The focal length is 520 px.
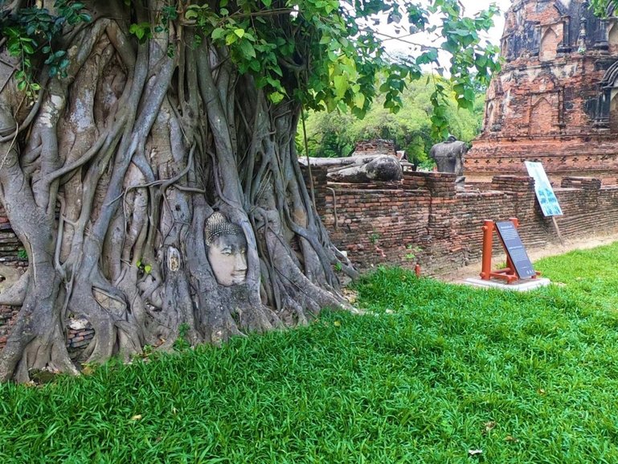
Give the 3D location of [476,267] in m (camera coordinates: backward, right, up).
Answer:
(-8.66, 2.78, -0.59)

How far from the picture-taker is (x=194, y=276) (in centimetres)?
414

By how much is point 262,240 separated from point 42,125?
2.01m

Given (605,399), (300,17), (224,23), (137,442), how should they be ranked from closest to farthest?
(137,442), (605,399), (224,23), (300,17)

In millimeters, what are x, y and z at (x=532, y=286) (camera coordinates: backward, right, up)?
(-6766, 2909, -712)

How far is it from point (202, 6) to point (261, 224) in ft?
6.27

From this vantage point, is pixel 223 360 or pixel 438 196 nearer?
pixel 223 360

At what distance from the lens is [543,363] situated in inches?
149

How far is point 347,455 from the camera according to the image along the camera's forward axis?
2.55 m

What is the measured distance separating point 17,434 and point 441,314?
346cm

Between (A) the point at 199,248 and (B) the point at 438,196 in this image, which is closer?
(A) the point at 199,248

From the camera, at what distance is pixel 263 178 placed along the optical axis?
504 cm

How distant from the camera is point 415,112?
87.4ft

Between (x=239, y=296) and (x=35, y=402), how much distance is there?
5.47 ft

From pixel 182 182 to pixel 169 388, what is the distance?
1799 millimetres

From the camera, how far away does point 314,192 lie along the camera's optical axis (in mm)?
6270

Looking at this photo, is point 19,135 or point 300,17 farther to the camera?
point 300,17

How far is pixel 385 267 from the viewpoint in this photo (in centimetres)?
677

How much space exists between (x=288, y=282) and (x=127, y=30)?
249 centimetres

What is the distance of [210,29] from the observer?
400cm

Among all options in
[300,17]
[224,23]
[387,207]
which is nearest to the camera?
[224,23]

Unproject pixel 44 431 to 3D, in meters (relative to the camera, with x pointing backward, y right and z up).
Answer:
(-2.66, -1.35, -1.02)

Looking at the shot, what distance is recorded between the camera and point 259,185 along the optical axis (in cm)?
499
